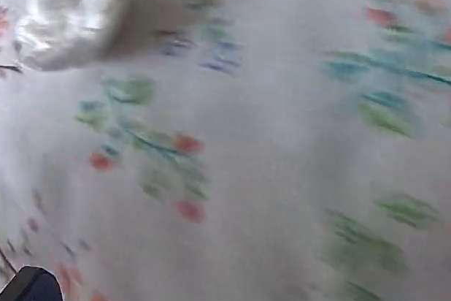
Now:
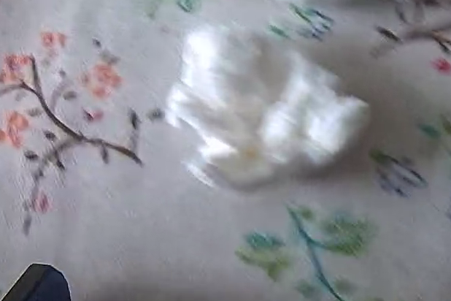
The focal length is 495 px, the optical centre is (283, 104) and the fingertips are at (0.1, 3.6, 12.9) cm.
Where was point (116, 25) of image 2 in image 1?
out of view
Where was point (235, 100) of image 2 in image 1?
[51, 15]
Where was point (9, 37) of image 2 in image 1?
out of view
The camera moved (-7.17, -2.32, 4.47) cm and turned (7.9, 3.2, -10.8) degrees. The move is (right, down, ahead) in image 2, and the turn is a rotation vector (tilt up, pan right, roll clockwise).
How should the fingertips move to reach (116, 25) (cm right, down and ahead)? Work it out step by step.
Match in image 1: out of view, so can't triangulate
Depth by eye ≈ 14.0 cm
Right of the camera ≈ -5.0 cm
Down from the camera ≈ -2.3 cm
From the fingertips = (right, down, depth) − fingertips = (-5.0, -2.3, 14.0) − (0.1, 3.6, 12.9) = (-5.1, -5.9, 1.1) cm
Is that point where the fingertips would close? no
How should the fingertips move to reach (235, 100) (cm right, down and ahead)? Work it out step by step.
Match in image 1: (51, 15)
Lens distortion: too large to triangulate
Depth by eye ≈ 11.1 cm
Right of the camera = (x − centre x) × depth / focal length = (235 − 283) × 11.1 / 495 = -1.1 cm
Down from the camera = (y − centre y) × depth / focal length = (100 − 104) × 11.1 / 495 = -0.1 cm
From the fingertips = (right, down, depth) − fingertips = (-1.1, -0.1, 11.1) − (0.1, 3.6, 12.9) = (-1.2, -3.7, -1.8) cm
Is that point where the fingertips would close? no
